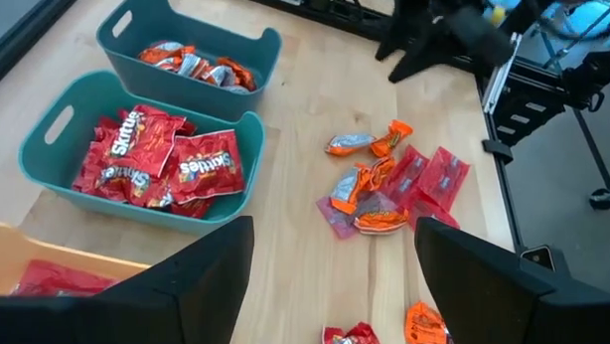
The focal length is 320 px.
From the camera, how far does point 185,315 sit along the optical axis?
0.06 m

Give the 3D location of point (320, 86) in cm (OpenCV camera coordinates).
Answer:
(2.6, -14.3, 53.7)

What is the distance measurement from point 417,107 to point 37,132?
1.745ft

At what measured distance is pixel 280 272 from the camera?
1.198 ft

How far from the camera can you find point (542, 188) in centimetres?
194.9

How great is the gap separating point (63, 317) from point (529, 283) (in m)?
0.07

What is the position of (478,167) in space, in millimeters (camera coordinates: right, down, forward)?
(294, -8, 538)

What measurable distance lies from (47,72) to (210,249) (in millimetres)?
484

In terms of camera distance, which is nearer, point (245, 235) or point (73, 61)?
point (245, 235)

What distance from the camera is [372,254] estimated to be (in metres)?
0.41

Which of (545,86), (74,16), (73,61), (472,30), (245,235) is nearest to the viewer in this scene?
(245,235)

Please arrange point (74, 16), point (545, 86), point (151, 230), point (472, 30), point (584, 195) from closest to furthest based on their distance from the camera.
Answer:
point (472, 30) < point (151, 230) < point (74, 16) < point (545, 86) < point (584, 195)

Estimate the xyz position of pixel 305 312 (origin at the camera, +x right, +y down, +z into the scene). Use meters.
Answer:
(0.001, 0.154, 0.350)

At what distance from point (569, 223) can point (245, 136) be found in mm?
2234

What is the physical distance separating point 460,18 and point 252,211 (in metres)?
0.29

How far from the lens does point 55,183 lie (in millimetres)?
319

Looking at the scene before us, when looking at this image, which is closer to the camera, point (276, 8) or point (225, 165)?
point (225, 165)

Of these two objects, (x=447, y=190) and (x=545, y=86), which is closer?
(x=447, y=190)

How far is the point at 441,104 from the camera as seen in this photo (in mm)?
598

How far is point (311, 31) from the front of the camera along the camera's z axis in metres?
0.61

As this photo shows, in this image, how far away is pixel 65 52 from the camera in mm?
443

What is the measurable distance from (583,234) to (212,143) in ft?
7.62

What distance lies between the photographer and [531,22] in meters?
0.58
